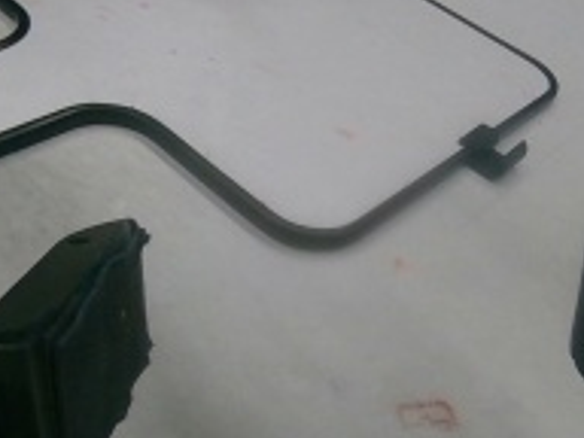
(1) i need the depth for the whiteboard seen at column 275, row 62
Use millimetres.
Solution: 233 millimetres from the camera.
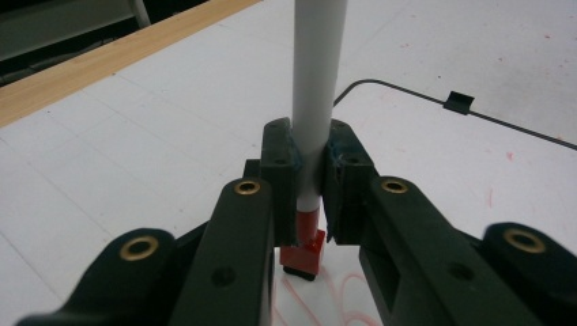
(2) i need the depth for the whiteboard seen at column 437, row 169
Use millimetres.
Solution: 168 millimetres from the camera.
